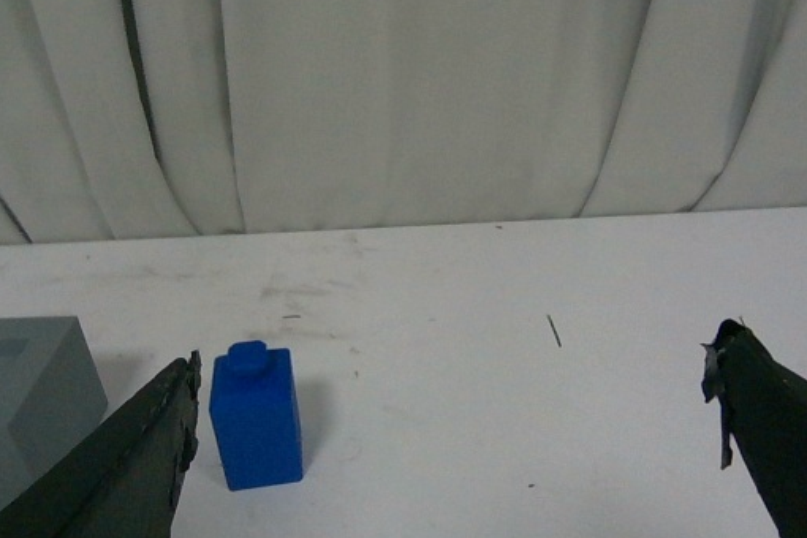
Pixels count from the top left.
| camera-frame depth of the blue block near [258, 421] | 347 millimetres. |
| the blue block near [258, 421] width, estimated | 48 millimetres. |
